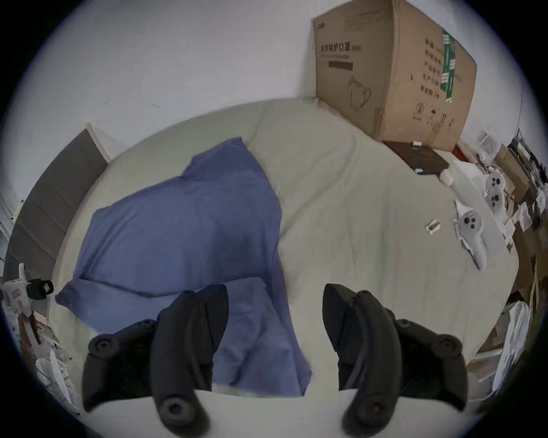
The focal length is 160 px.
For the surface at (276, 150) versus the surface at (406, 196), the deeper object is the surface at (276, 150).
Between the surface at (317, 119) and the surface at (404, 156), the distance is 31.8 cm.
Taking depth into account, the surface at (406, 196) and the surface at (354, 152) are 16.7 cm apart.
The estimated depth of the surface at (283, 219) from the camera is 25.5 cm.
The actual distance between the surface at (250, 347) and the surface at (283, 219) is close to 18.7 cm.
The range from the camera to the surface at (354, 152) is 35.1 cm.
